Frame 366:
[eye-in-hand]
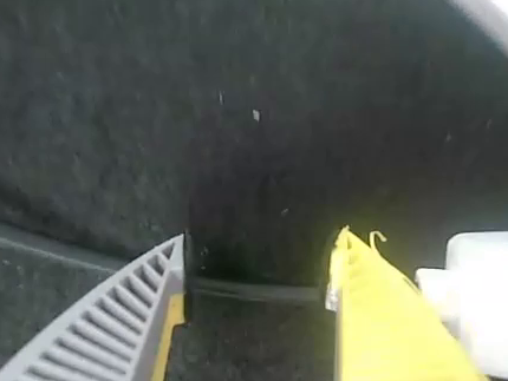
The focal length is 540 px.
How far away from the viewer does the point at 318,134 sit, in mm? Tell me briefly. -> Maybe 124 millimetres.
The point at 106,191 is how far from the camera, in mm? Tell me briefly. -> Roughly 124 millimetres from the viewpoint.
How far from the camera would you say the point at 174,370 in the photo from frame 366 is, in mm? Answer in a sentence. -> It's about 129 millimetres away.
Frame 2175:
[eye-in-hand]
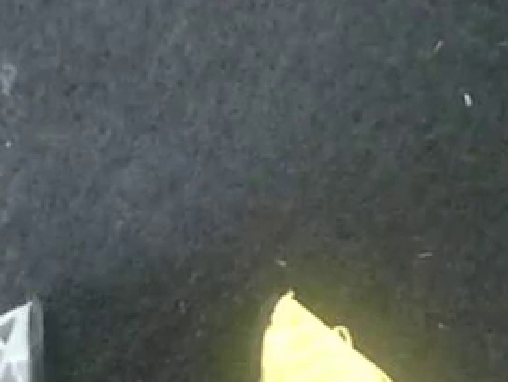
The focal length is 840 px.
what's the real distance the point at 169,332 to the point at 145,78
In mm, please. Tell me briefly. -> Straight line: 36 millimetres.
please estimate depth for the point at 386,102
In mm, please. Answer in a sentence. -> It's 124 millimetres away.
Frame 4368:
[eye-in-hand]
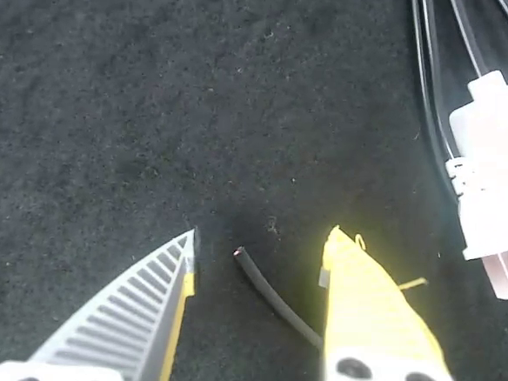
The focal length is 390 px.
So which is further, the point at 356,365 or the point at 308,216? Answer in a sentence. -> The point at 308,216 is more distant.
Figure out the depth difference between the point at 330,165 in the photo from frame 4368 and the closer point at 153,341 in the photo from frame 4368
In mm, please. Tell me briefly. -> Roughly 62 millimetres farther from the camera.
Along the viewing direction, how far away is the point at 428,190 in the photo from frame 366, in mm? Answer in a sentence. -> It's about 125 millimetres away.
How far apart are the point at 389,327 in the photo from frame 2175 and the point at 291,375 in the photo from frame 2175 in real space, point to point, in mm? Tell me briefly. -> approx 30 millimetres
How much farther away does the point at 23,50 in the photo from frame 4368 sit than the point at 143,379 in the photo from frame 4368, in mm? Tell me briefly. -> 49 millimetres, approximately.
